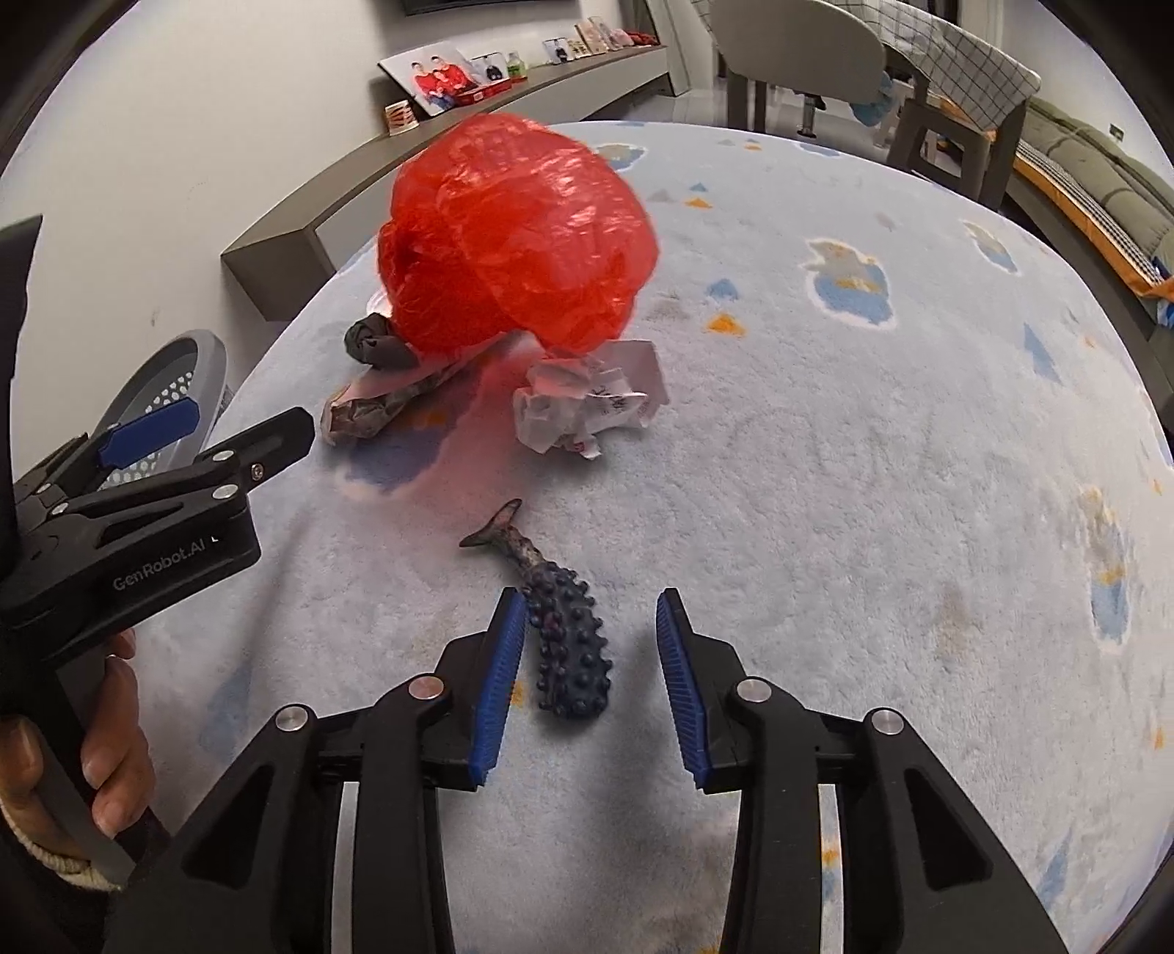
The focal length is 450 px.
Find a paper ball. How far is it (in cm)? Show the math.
Location: (587, 407)
Endpoints: (514, 423), (664, 385)
Span in pixels = √((664 - 514)² + (423 - 385)²) = 155 px
Physical span ≈ 5.3 cm
Depth = focal length · physical span / span in pixels = 450 · 5.3 / 155 = 15.4 cm
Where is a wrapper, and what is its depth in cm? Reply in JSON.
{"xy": [389, 405], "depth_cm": 17.1}
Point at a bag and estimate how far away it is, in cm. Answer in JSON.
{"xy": [514, 235], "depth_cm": 9.7}
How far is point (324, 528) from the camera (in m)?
0.161
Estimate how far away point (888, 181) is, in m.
0.277
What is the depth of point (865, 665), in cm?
11.5
